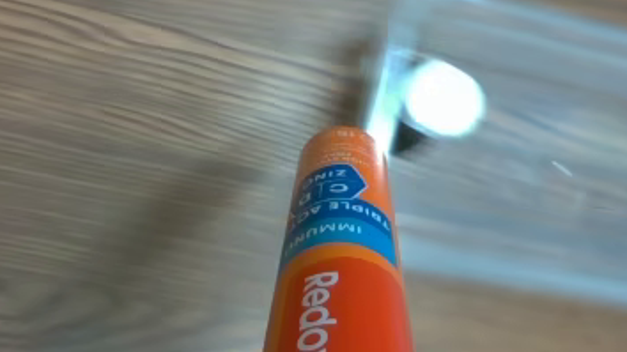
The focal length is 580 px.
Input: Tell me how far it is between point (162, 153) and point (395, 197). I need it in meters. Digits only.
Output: 0.146
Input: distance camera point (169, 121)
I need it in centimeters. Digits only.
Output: 34.2
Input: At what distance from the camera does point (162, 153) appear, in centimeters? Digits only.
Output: 34.3
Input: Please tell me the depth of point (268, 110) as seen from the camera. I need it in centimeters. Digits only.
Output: 35.0
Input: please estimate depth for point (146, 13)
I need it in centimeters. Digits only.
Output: 33.6
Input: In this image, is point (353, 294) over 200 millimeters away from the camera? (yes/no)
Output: no
